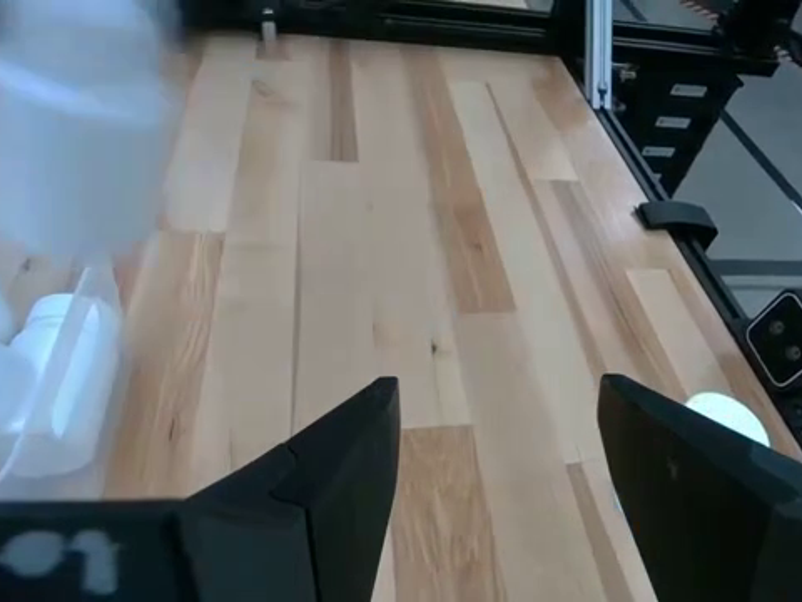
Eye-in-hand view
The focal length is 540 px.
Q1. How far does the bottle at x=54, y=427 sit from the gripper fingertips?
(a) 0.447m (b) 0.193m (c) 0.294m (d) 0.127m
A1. (b) 0.193m

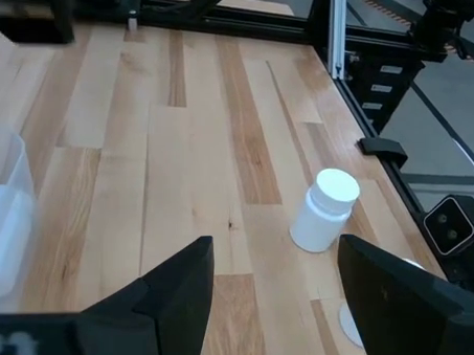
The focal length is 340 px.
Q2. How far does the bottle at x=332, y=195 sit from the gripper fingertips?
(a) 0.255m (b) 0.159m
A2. (b) 0.159m

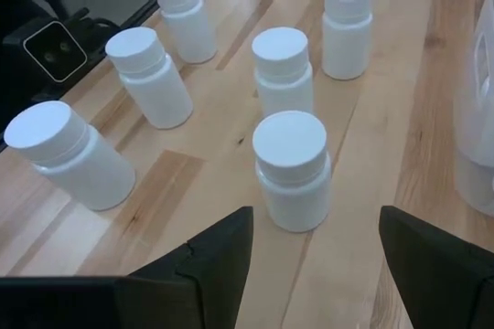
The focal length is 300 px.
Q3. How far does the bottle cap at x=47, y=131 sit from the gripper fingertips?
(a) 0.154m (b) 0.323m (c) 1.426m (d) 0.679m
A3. (a) 0.154m

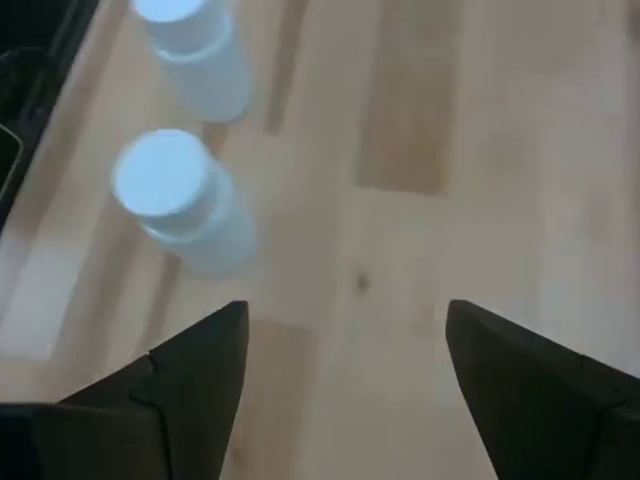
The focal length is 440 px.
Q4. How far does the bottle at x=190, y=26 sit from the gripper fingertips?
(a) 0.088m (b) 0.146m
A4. (b) 0.146m

